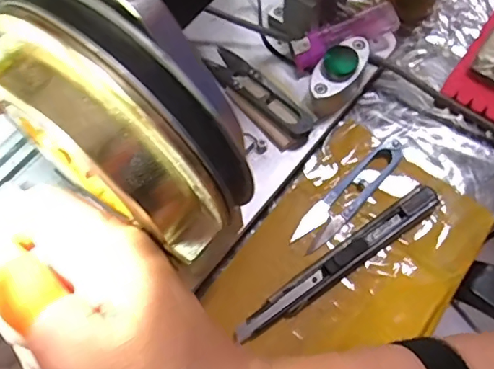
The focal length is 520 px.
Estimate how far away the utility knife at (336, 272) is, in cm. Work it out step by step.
Edge pixels: (235, 338), (434, 192)
True span parallel to the image plane ≈ 15.8 cm
Span in pixels = sqrt((434 - 235)^2 + (338 - 192)^2) = 247 px
Depth = focal length * true span / span in pixels = 520 * 15.8 / 247 = 33.3 cm
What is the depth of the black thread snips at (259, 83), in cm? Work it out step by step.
Edge pixels: (203, 58), (304, 135)
True span parallel to the image plane ≈ 9.0 cm
Span in pixels = sqrt((304 - 203)^2 + (135 - 58)^2) = 127 px
Depth = focal length * true span / span in pixels = 520 * 9.0 / 127 = 36.9 cm
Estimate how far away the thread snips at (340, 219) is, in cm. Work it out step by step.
Edge pixels: (292, 243), (396, 139)
True span parallel to the image plane ≈ 10.2 cm
Span in pixels = sqrt((396 - 292)^2 + (243 - 139)^2) = 147 px
Depth = focal length * true span / span in pixels = 520 * 10.2 / 147 = 36.1 cm
